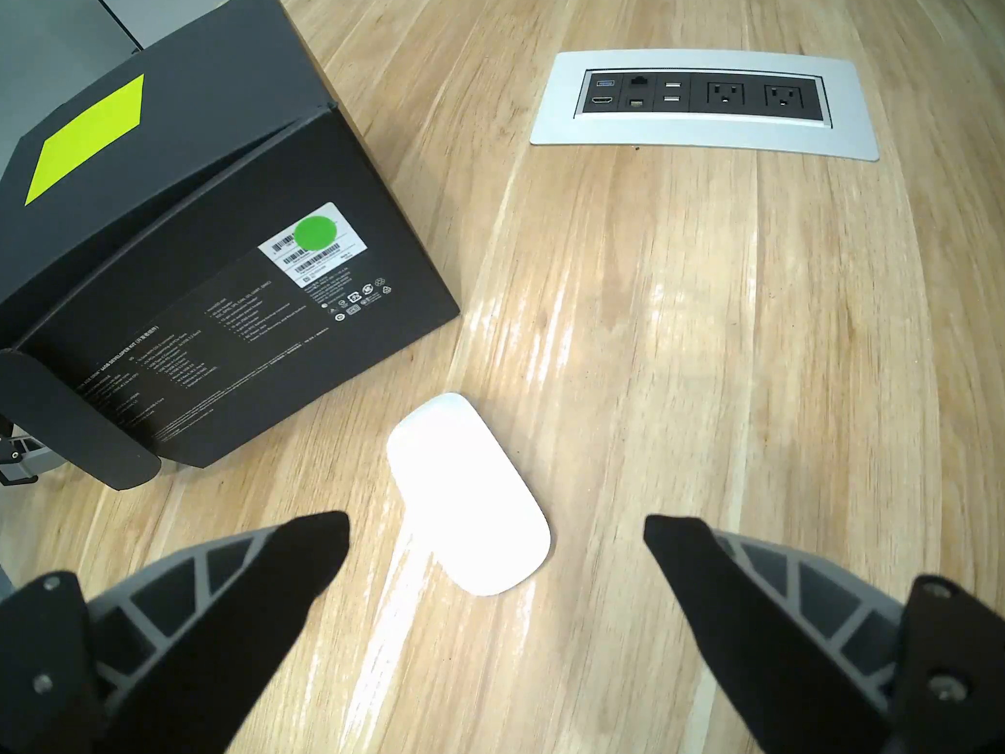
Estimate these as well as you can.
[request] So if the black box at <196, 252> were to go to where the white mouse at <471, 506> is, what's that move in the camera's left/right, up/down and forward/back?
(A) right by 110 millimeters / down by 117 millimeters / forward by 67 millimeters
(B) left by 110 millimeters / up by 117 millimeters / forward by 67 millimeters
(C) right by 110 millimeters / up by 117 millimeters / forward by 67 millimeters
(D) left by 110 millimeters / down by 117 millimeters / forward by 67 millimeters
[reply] A
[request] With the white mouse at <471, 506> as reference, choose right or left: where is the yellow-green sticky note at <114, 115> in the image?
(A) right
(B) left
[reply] B
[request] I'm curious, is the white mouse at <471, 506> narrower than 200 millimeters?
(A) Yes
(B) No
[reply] A
